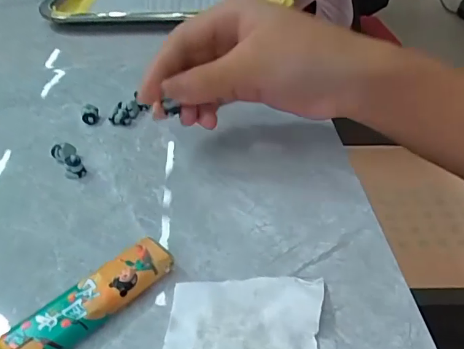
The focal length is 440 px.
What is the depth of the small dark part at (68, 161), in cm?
27.3
